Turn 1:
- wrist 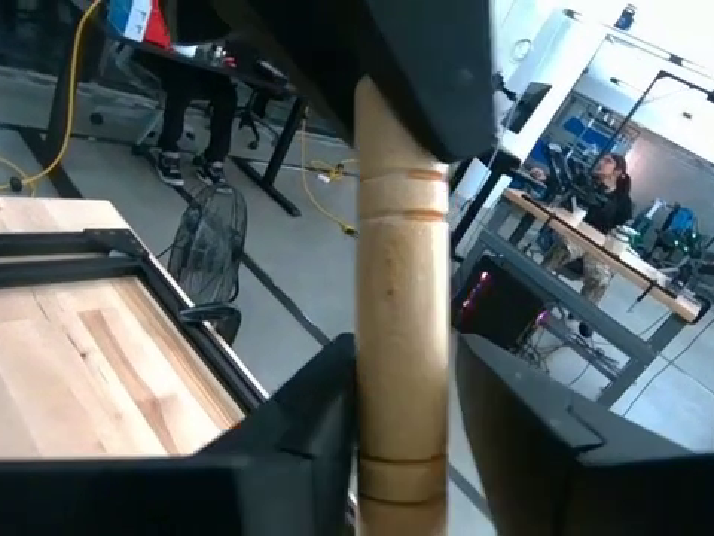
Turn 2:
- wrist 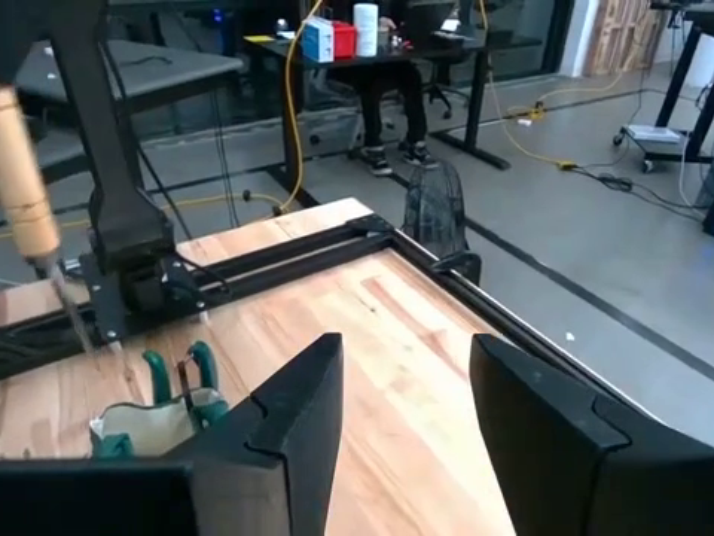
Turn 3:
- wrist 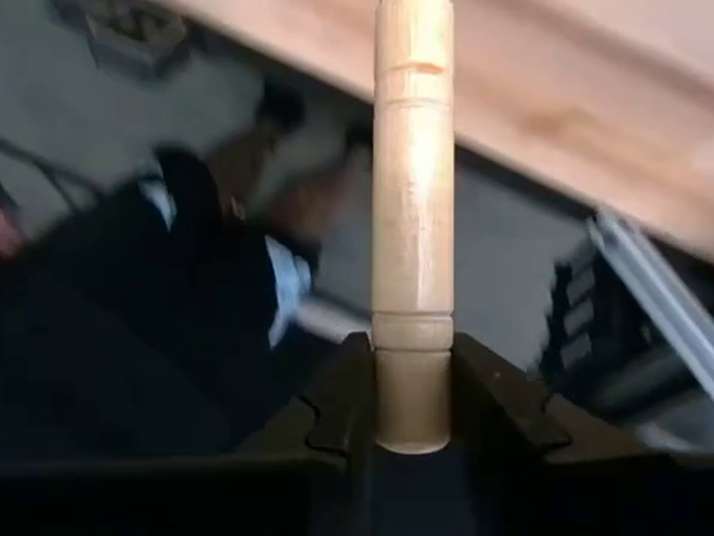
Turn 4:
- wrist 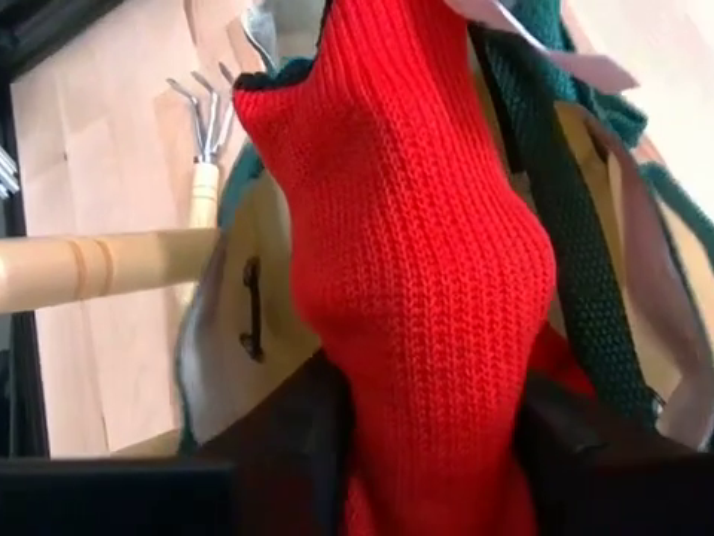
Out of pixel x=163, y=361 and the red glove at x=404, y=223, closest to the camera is the red glove at x=404, y=223.
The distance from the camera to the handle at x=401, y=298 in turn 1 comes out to 0.09 m.
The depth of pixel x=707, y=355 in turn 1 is 3.98 m.
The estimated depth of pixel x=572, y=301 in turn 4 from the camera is 0.09 m.
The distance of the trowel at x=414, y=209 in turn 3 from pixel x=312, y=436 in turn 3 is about 0.05 m.
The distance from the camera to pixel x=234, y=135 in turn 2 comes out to 3.61 m.
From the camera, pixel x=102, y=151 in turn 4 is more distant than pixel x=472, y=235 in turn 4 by 0.29 m.
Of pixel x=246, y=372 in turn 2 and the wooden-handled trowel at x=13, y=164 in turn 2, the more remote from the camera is pixel x=246, y=372 in turn 2.
